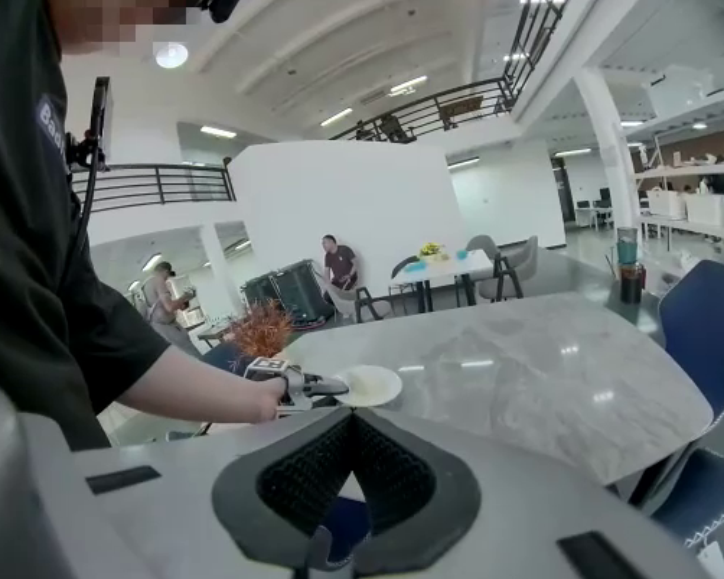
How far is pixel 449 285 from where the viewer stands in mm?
3462

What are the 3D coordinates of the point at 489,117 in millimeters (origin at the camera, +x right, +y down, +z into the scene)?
(2530, -3404, 3374)

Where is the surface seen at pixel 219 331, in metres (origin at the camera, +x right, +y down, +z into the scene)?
(-1.664, 0.479, 2.243)

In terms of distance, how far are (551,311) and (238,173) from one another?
532.2 centimetres

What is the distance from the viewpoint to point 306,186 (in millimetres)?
3526

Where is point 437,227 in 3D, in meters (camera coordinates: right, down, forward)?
(1.079, -0.889, 2.996)

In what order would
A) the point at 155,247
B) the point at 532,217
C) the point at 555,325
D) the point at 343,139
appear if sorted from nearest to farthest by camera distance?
the point at 555,325, the point at 155,247, the point at 532,217, the point at 343,139

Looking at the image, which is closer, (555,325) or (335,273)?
(555,325)

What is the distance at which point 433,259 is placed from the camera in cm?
174.8

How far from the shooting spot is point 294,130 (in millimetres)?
6355

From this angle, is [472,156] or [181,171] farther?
[472,156]

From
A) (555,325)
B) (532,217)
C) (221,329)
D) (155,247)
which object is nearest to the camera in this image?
(555,325)

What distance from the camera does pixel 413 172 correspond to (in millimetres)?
2901

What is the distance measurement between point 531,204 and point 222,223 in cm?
671.0

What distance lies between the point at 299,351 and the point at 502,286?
144.4 cm

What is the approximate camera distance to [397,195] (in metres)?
3.074

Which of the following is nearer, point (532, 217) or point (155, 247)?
point (155, 247)

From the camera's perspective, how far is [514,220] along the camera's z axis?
4.429 meters

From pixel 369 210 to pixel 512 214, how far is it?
140.88 inches

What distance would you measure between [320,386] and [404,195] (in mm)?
3151

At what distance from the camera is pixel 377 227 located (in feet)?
10.840

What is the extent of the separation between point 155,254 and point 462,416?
580.9 cm

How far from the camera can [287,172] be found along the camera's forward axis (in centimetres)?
357.7
